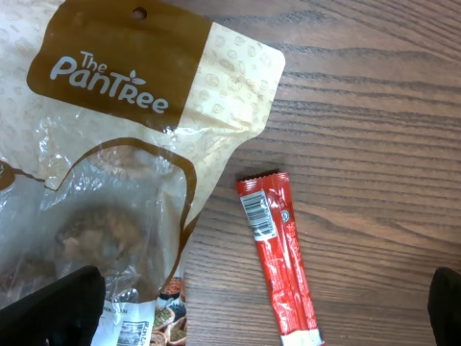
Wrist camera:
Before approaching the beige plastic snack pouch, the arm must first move 7 cm left and 4 cm up.
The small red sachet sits 10 cm from the gripper's fingertips.
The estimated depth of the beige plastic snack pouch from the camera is 15 cm.
